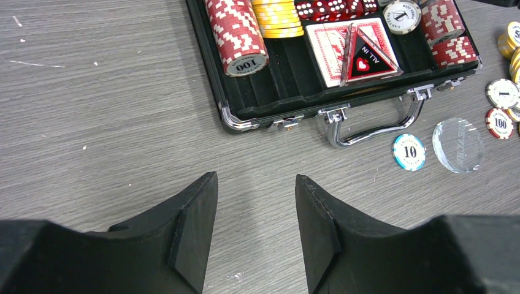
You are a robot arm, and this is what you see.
- viewer distance to the case handle (cm): 26.3
- side shift to align with the case handle (cm; count left as positive): -16.3
